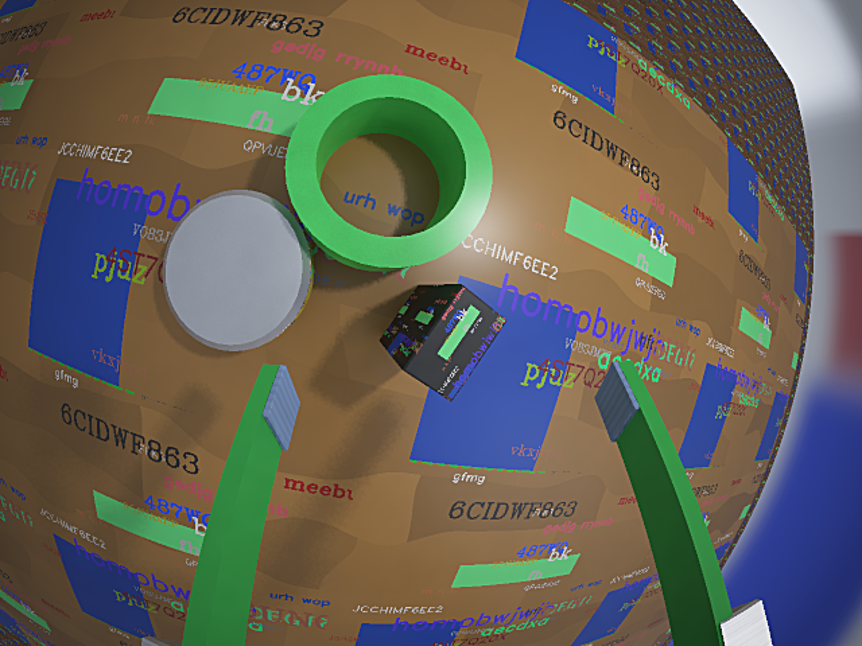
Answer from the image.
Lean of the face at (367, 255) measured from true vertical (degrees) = 89
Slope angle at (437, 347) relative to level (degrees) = 0
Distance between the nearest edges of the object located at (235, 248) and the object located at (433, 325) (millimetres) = 50
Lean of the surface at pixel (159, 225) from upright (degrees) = 90
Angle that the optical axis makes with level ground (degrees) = 74
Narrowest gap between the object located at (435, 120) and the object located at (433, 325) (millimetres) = 12
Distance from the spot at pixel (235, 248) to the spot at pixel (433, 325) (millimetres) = 107
